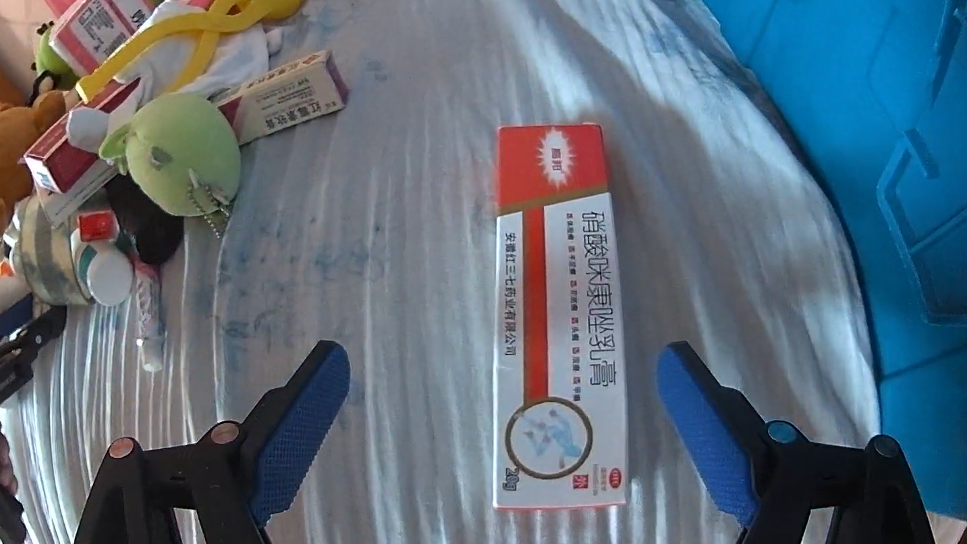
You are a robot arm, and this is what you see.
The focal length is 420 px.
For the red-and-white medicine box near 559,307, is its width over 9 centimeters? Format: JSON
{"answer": false}
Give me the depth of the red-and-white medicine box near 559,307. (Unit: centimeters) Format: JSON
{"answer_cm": 12.6}
